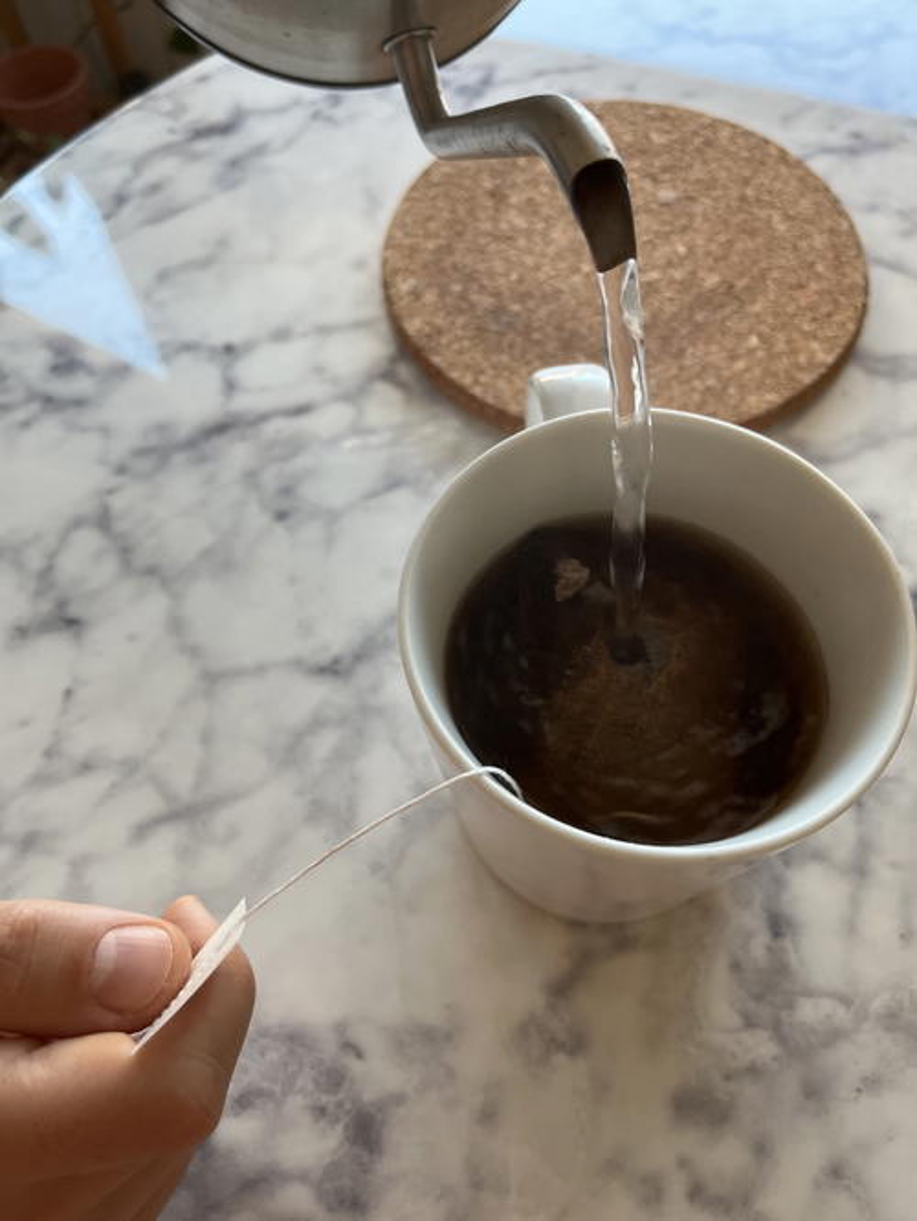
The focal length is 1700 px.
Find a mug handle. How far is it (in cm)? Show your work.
Pixel: (565, 393)
Edge pixels: (525, 406), (607, 378)
Apparent span = √((607 − 525)² + (406 − 378)²) = 87 px
Physical span ≈ 2.3 cm
Depth = focal length × physical span ÷ apparent span = 1700 × 2.3 ÷ 87 = 44.9 cm
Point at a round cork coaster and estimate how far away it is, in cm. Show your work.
Pixel: (696, 270)
Edge pixels: (384, 274), (864, 270)
Apparent span = √((864 − 384)² + (274 − 270)²) = 480 px
Physical span ≈ 16.4 cm
Depth = focal length × physical span ÷ apparent span = 1700 × 16.4 ÷ 480 = 58.1 cm
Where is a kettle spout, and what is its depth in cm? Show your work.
Pixel: (527, 138)
Edge pixels: (386, 48), (631, 215)
Apparent span = √((631 − 386)² + (215 − 48)²) = 297 px
Physical span ≈ 6.8 cm
Depth = focal length × physical span ÷ apparent span = 1700 × 6.8 ÷ 297 = 38.9 cm
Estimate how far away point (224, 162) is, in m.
0.63
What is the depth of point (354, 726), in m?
0.48
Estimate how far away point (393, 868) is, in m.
0.46
